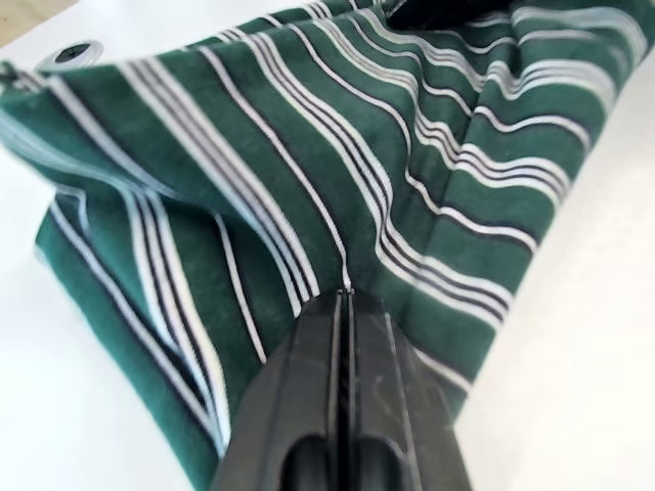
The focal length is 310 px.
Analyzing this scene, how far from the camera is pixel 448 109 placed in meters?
0.132

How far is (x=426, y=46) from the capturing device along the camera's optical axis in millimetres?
152

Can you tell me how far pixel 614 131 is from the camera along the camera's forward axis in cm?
15.3

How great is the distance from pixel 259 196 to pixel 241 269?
0.023 m

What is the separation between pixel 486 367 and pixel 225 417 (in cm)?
7.8

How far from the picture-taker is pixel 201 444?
0.083 meters

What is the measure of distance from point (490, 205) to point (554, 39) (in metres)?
0.090

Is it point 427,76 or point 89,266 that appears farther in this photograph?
point 427,76

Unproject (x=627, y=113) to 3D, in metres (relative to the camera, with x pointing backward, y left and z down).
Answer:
(-0.158, -0.152, -0.080)

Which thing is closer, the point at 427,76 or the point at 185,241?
the point at 185,241

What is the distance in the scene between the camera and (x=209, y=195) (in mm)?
93

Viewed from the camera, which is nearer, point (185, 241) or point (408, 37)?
point (185, 241)

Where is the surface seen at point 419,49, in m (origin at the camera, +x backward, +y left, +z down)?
(-0.148, -0.040, -0.104)

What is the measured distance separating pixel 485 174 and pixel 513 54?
74mm

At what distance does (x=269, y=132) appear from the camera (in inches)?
4.09

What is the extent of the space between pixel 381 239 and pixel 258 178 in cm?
4.4

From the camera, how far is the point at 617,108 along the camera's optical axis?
0.159m

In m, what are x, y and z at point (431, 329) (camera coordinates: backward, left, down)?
(-0.094, -0.029, 0.019)

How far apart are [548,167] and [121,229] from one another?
14.3 centimetres

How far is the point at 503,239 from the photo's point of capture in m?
0.102

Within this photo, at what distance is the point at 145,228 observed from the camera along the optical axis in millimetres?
94
